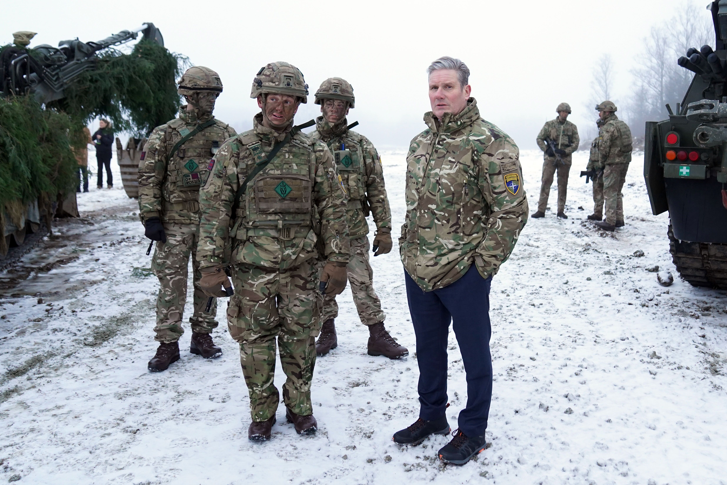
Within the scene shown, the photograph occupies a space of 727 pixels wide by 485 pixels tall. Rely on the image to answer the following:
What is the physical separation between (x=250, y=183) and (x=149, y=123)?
9.92 m

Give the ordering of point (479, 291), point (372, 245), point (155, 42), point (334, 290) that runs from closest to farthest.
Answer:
point (479, 291) → point (334, 290) → point (372, 245) → point (155, 42)

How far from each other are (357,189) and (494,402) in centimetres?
193

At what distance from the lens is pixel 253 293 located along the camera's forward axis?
3.31 metres

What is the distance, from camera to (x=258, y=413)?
343cm

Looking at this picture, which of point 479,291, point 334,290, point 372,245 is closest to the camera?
point 479,291

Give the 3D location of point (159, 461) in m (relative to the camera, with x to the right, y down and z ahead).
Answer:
(-1.14, 1.22, 3.21)

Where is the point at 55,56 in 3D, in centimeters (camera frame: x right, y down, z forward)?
(-538, -325, 1008)

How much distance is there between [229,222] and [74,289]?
181 inches

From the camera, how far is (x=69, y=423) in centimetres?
369

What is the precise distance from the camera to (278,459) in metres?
3.22

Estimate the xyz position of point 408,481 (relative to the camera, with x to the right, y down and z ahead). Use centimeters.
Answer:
(23, 124, 300)

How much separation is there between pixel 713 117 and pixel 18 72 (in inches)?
364

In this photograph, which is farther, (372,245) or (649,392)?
(372,245)

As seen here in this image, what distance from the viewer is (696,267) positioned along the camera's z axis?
229 inches

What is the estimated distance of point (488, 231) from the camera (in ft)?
9.41

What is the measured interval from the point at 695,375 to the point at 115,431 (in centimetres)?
397

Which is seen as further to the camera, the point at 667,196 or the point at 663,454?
the point at 667,196

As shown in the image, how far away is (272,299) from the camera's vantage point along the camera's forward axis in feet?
11.1

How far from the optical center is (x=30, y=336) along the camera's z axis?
5352 millimetres

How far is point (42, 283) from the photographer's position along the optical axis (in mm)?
7238

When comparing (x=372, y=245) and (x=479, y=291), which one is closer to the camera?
(x=479, y=291)

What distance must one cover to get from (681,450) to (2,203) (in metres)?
6.38
